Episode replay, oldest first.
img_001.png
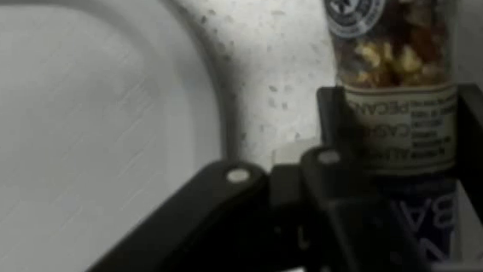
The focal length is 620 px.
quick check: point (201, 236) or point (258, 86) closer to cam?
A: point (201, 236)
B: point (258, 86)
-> A: point (201, 236)
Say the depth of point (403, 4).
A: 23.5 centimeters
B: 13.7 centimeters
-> B: 13.7 centimeters
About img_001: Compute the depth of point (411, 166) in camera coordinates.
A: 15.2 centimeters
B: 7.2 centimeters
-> A: 15.2 centimeters
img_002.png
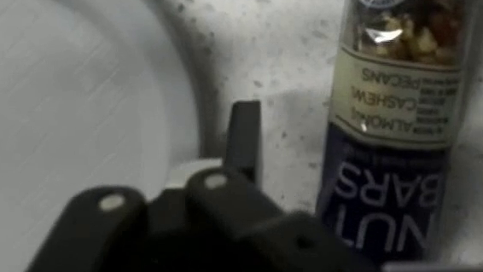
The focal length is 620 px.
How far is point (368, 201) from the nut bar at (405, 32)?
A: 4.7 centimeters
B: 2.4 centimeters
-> A: 4.7 centimeters
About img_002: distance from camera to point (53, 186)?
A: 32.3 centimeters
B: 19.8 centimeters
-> B: 19.8 centimeters
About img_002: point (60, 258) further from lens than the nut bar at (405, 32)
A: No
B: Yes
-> A: No
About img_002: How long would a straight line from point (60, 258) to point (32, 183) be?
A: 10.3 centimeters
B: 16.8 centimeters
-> A: 10.3 centimeters
